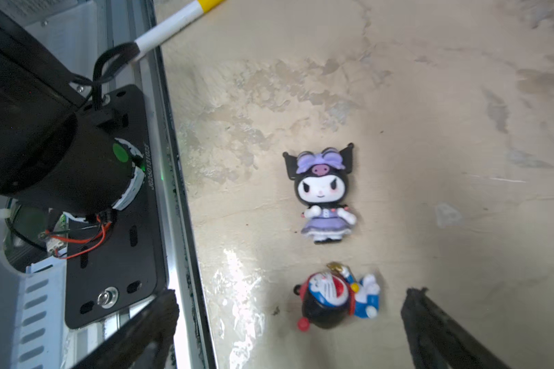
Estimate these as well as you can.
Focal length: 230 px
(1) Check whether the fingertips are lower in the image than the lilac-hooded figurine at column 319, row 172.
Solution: yes
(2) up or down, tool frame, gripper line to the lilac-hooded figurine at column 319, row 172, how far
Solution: up: 2.0 centimetres
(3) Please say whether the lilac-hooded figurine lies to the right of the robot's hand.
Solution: yes
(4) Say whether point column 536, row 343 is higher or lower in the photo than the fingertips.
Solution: lower
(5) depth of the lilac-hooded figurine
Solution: approx. 15.0 centimetres
